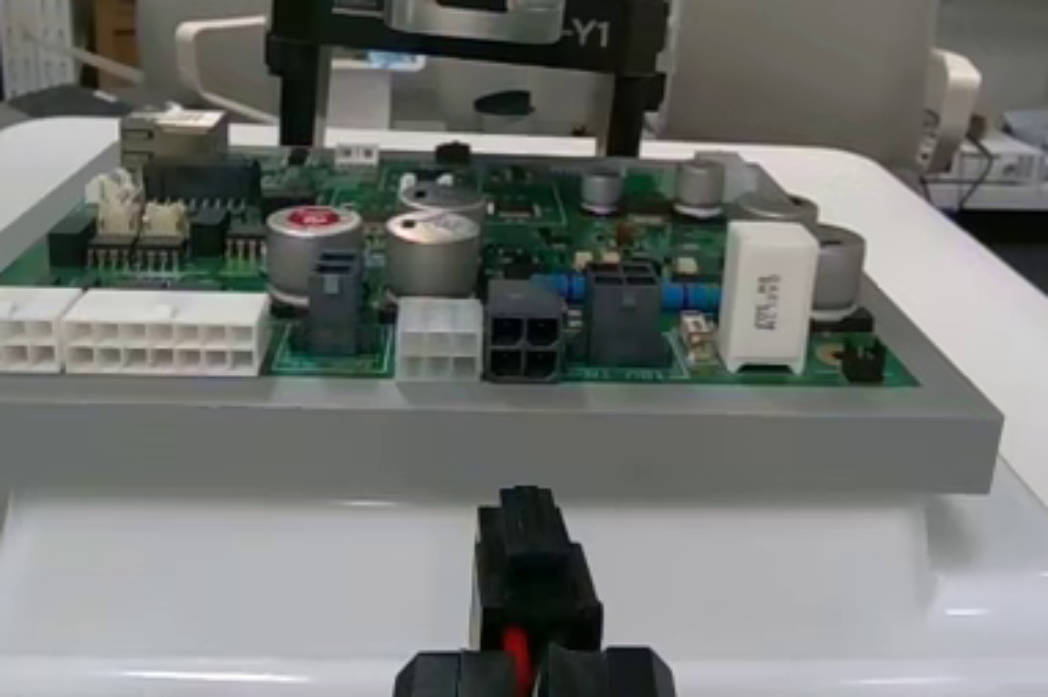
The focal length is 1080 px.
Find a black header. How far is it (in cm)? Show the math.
Position in the image: (528, 344)
Opposite edges: (484, 329), (563, 329)
Apparent span = 563 - 484 = 79 px
Physical span ≈ 1.4 cm
Distance = focal length · physical span / apparent span = 1080 · 1.4 / 79 = 19.1 cm
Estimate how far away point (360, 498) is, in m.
0.181
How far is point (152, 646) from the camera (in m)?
0.182
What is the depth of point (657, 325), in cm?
19.0
